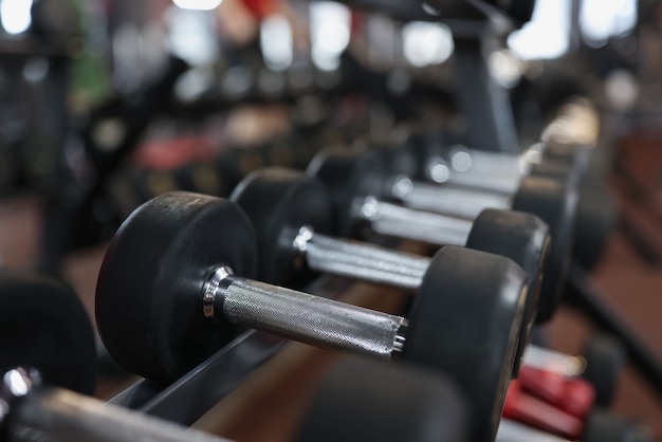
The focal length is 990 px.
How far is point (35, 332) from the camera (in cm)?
65.0
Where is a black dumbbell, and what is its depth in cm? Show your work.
Pixel: (312, 246)
Endpoints: (233, 199), (540, 269)
Span in pixels = √((540 - 233)² + (269 - 199)²) = 315 px
True span ≈ 24.5 cm
Depth = focal length × true span / span in pixels = 990 × 24.5 / 315 = 77.0 cm
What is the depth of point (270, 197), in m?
0.770
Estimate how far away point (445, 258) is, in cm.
57.5
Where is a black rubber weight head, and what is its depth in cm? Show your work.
Pixel: (168, 281)
Endpoints: (130, 370), (206, 197)
Span in pixels = √((206 - 130)² + (370 - 197)²) = 189 px
True span ≈ 12.1 cm
Depth = focal length × true span / span in pixels = 990 × 12.1 / 189 = 63.4 cm
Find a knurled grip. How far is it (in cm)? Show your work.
Pixel: (310, 318)
Endpoints: (217, 295), (401, 339)
Span in pixels = √((401 - 217)² + (339 - 295)²) = 189 px
True span ≈ 12.0 cm
Depth = focal length × true span / span in pixels = 990 × 12.0 / 189 = 62.9 cm
